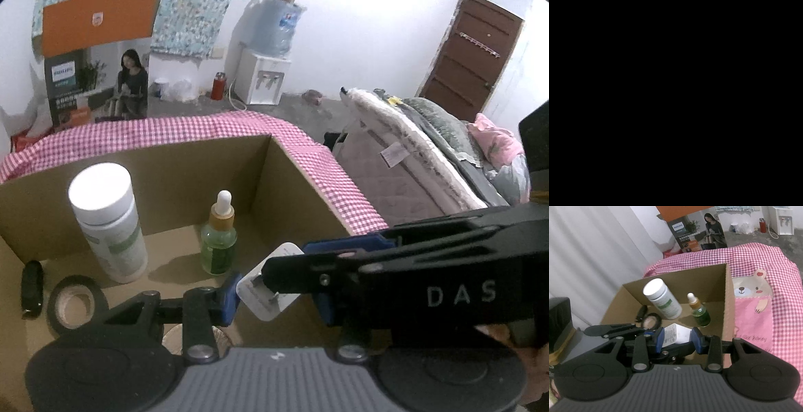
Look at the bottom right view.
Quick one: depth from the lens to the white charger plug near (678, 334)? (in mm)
165mm.
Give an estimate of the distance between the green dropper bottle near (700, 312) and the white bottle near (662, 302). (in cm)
9.1cm.
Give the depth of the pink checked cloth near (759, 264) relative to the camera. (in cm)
28.9cm.
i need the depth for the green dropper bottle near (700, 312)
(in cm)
25.0cm.
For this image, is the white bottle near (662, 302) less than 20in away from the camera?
Yes.
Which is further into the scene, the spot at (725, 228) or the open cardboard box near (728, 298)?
The spot at (725, 228).
